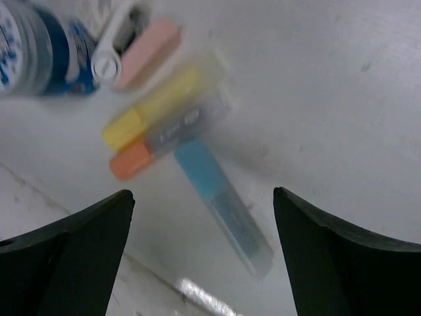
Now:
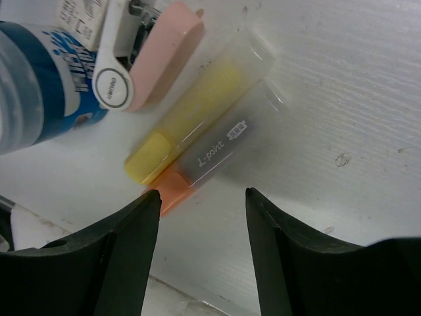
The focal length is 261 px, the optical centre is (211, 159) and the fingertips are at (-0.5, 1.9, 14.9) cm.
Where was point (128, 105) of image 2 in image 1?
[115, 82]
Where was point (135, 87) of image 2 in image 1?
[122, 70]
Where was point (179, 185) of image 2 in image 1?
[142, 154]
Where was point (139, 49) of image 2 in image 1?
[130, 44]
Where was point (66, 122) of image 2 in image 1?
[64, 86]
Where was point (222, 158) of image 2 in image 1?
[178, 138]
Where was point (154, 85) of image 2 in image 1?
[136, 72]
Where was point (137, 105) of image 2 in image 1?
[122, 83]
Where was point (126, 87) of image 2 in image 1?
[116, 69]
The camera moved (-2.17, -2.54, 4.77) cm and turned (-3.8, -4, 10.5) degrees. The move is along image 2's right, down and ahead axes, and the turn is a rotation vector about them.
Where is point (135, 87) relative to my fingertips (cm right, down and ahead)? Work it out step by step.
Same point in image 1: (122, 70)
Lens distortion: small
Corrected for the turn = (122, 70) rotated by (3.8, 4, -10.5) degrees = (124, 69)
Disparity in y = 69 − 87 = -18 px
Pixels from centre = 69 − 159 = -90 px
Depth = (focal length × move down − pixels from centre × move ahead) ÷ disparity = (261 × (-2.54) − (-90) × 4.77) ÷ (-18) = (-662.94 − (-429.3)) ÷ (-18) = -233.64 ÷ (-18) = 13.0 cm
Right of the camera = (x − centre x) × depth ÷ focal length = (135 − 211) × 13.0 ÷ 261 = -3.8 cm
Down from the camera = (y − centre y) × depth ÷ focal length = (87 − 159) × 13.0 ÷ 261 = -3.6 cm
From the fingertips = (right, down, depth) − fingertips = (-3.8, -3.6, 13.0) − (-0.5, 1.9, 14.9) = (-3.3, -5.5, -1.9) cm
If I closed now, would that point be between the fingertips? no
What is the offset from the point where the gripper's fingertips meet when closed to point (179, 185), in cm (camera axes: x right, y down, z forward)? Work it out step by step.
Same point in image 1: (142, 154)
Lens distortion: small
Corrected for the turn = (142, 154) rotated by (3.8, 4, -10.5) degrees = (160, 148)
Disparity in y = 148 − 185 = -37 px
Pixels from centre = 148 − 159 = -11 px
Depth = (focal length × move down − pixels from centre × move ahead) ÷ disparity = (261 × (-2.54) − (-11) × 4.77) ÷ (-37) = (-662.94 − (-52.47)) ÷ (-37) = -610.47 ÷ (-37) = 16.5 cm
Right of the camera = (x − centre x) × depth ÷ focal length = (179 − 211) × 16.5 ÷ 261 = -2.0 cm
Down from the camera = (y − centre y) × depth ÷ focal length = (185 − 159) × 16.5 ÷ 261 = 1.6 cm
From the fingertips = (right, down, depth) − fingertips = (-2.0, 1.6, 16.5) − (-0.5, 1.9, 14.9) = (-1.5, -0.3, 1.6) cm
If I closed now, would that point be between the fingertips? maybe
